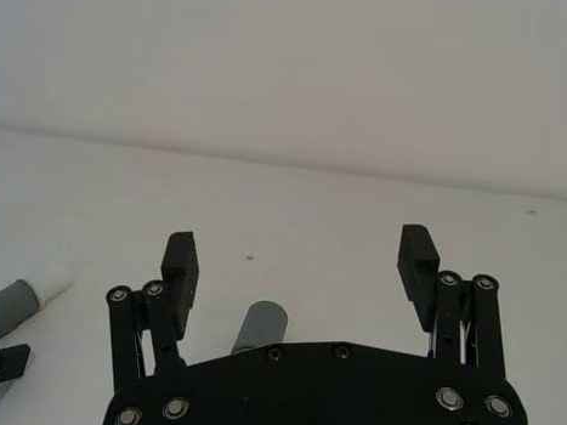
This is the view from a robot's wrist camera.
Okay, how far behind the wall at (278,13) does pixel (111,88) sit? 8.6 cm
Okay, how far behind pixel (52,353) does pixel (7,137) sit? 21.4 cm
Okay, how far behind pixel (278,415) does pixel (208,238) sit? 29.9 cm
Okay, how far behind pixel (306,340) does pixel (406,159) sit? 14.4 cm
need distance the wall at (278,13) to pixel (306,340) 27.5 cm
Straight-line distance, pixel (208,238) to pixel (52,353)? 14.7 cm
